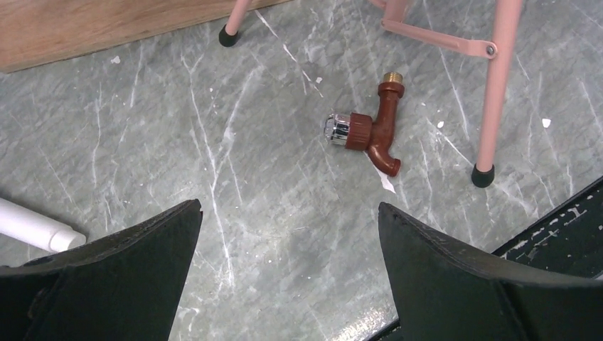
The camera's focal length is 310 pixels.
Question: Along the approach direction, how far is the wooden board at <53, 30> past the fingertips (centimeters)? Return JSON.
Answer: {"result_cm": 30.3}

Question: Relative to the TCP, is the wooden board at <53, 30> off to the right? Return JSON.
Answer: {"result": false}

